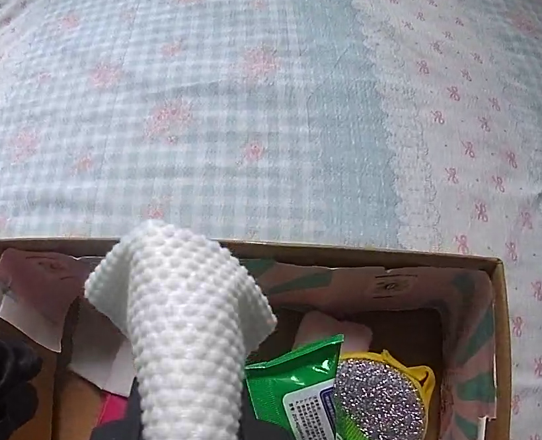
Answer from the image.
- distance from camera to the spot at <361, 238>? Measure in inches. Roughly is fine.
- 13 in.
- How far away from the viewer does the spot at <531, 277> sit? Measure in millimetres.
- 294 mm.
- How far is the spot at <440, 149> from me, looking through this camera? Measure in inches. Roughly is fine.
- 14 in.
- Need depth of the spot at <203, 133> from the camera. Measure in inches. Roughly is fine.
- 14 in.
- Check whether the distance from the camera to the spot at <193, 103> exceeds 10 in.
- Yep.
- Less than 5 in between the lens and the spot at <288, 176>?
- Nope.
